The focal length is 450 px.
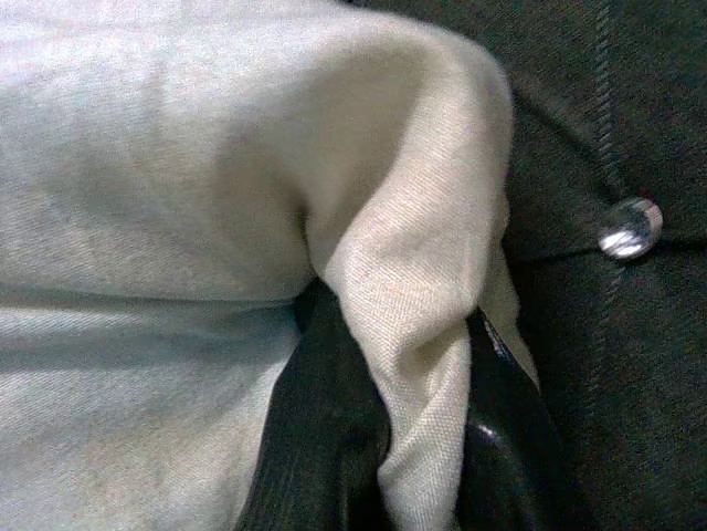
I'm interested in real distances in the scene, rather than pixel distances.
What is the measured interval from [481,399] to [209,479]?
1.85 inches

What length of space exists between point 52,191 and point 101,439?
0.040 meters

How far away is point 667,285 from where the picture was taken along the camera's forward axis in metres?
0.126

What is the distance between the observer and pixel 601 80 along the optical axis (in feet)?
0.438

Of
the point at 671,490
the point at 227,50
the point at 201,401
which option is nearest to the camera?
the point at 227,50

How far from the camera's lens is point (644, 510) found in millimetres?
135

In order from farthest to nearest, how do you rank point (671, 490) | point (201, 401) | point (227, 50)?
point (671, 490), point (201, 401), point (227, 50)

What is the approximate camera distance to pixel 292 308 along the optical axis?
89mm

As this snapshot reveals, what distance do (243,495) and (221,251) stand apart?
4.1 cm

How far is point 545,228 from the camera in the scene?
156 mm

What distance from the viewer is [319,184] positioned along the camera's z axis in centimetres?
6.4

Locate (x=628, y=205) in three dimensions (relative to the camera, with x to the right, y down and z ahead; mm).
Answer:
(80, -16, 132)

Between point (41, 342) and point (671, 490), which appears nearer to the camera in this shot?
point (41, 342)

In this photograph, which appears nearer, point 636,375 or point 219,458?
point 219,458

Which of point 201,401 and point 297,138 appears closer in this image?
point 297,138

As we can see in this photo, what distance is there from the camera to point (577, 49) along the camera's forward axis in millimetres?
139

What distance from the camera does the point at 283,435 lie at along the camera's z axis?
0.058 meters

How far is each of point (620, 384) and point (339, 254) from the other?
0.393 ft

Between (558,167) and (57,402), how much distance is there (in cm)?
14.8

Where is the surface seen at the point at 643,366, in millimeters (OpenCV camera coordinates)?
(85, 31, 133)

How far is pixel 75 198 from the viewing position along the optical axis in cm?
6.0

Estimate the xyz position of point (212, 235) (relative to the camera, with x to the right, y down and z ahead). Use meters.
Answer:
(-0.020, -0.004, 0.065)
